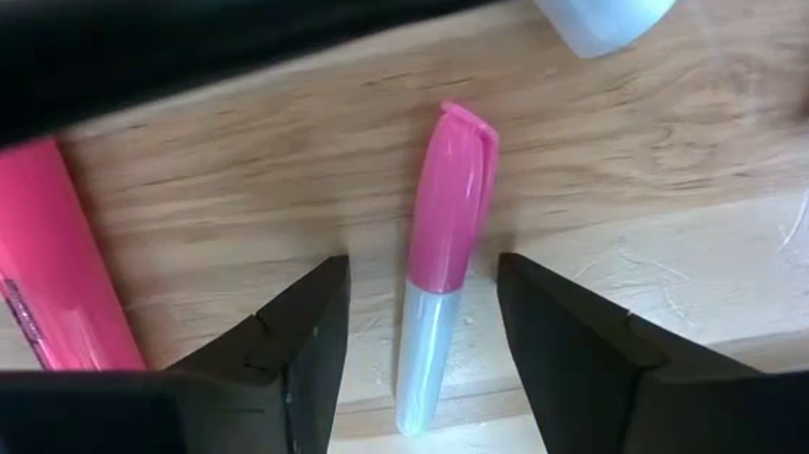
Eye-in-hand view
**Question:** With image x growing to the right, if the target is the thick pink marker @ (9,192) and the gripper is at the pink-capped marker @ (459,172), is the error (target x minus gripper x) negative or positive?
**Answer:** negative

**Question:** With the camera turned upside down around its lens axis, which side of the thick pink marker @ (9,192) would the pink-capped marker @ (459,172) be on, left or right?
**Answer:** left

